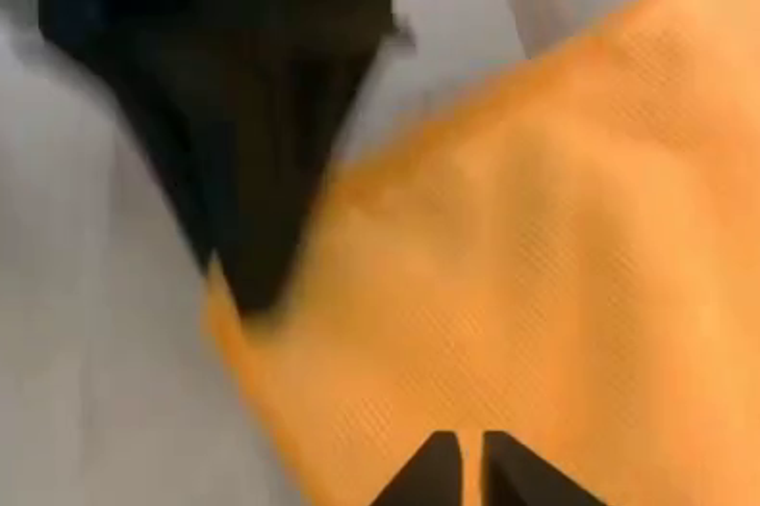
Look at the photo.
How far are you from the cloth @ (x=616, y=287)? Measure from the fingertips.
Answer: 6.5 centimetres
